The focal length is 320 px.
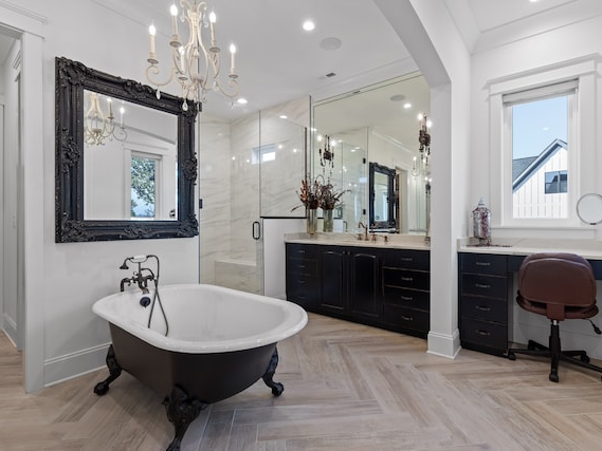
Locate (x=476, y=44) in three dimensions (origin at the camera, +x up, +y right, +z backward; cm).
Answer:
(176, 171, -308)

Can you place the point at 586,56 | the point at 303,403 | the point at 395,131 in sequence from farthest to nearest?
the point at 395,131 → the point at 586,56 → the point at 303,403

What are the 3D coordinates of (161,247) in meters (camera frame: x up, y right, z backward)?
(-0.20, -1.26, -2.92)

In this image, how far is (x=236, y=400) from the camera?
203cm

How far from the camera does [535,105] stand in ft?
9.70

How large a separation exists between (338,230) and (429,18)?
8.62 ft

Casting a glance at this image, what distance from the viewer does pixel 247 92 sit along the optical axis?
4.38 meters

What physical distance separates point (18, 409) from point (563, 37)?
4.85 metres

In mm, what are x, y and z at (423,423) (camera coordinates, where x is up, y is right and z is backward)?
(-1118, 695, -1792)

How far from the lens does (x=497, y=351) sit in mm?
2626

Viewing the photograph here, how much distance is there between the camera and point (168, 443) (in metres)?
1.66

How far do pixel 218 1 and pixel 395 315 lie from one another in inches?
127

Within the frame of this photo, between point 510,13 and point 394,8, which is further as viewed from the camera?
point 510,13

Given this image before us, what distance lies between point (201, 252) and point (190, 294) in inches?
102

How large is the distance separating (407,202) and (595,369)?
213 cm

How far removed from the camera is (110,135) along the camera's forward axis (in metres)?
2.62

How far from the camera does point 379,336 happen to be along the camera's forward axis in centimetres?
317

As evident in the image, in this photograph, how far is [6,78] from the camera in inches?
129

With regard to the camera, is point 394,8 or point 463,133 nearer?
point 394,8

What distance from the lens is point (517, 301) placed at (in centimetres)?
250

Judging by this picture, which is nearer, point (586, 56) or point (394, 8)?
point (394, 8)

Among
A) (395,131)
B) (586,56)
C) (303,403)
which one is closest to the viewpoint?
(303,403)

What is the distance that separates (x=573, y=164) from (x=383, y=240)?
73.8 inches
